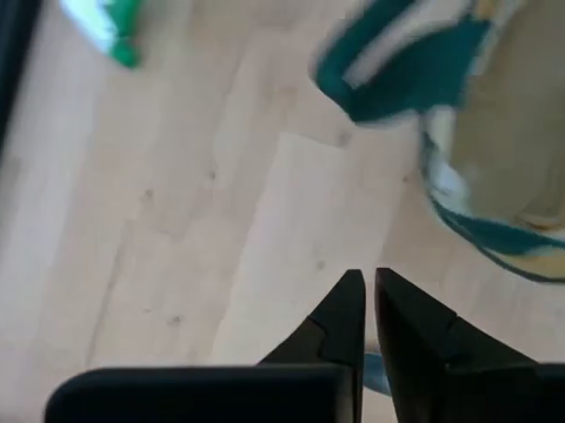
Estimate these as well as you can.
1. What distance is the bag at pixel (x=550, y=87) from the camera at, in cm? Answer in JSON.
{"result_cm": 24.7}
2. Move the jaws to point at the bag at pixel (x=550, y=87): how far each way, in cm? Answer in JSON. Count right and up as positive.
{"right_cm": 13.4, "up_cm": 5.0}
